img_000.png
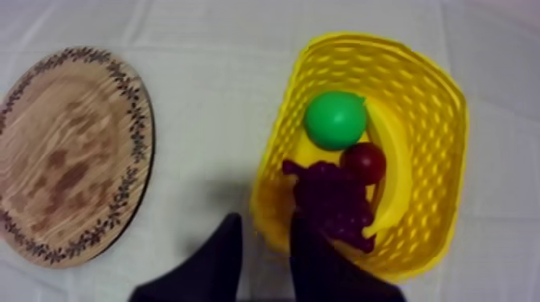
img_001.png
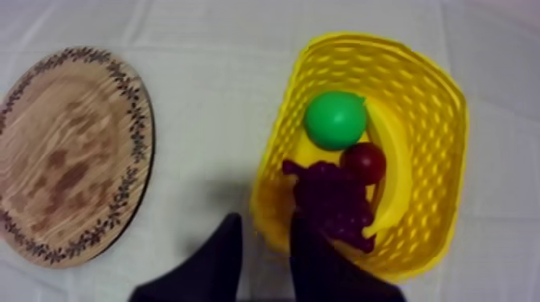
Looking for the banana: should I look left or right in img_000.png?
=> Right.
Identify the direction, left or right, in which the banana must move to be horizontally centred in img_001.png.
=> Left.
